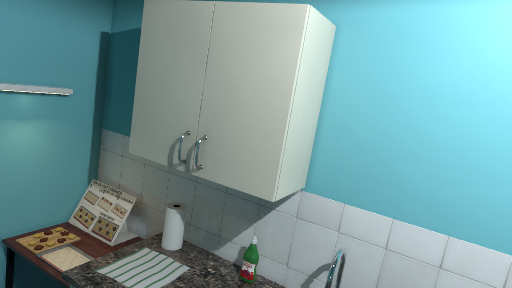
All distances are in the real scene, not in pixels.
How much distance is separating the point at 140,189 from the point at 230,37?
1216 mm

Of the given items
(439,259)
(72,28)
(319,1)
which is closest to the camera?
(439,259)

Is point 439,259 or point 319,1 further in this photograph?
point 319,1

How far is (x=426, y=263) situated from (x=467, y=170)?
399 millimetres

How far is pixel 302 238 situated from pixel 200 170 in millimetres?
581

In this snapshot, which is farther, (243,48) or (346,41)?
(346,41)

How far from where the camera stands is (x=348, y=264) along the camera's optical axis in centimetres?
148.0

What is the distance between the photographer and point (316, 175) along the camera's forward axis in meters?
1.525

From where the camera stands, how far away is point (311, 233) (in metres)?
1.556

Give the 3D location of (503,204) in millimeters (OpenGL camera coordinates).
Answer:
(876, -214, -1193)

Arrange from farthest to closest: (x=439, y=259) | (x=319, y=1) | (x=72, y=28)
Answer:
(x=72, y=28) > (x=319, y=1) > (x=439, y=259)

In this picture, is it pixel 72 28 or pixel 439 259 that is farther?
pixel 72 28

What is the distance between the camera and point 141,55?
155.2 cm

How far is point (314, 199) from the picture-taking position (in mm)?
1538

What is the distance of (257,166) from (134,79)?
117.1cm

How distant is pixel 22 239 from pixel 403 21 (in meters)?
2.174

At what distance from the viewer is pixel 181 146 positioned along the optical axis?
141.9 centimetres

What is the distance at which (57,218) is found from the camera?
210.2cm

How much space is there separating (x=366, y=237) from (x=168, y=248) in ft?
3.339

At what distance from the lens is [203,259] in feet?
5.788

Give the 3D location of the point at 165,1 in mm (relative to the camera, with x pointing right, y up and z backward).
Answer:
(-392, 617, -1460)

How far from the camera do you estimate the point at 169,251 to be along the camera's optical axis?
5.863 feet

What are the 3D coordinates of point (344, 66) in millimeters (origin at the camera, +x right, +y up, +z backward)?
(376, 329, -1432)
